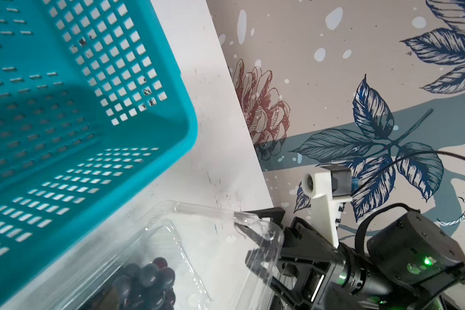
need the TCP aimed at the teal basket near x=59, y=117, camera frame up or down? Answer in a sentence. -> To point straight at the teal basket near x=59, y=117, the robot's hand shifts in its camera picture up.
I need to line up with the teal basket near x=59, y=117. How far sideways? Answer in a sentence. -> The side offset from the fingertips to the teal basket near x=59, y=117 works out to 158 mm to the left.
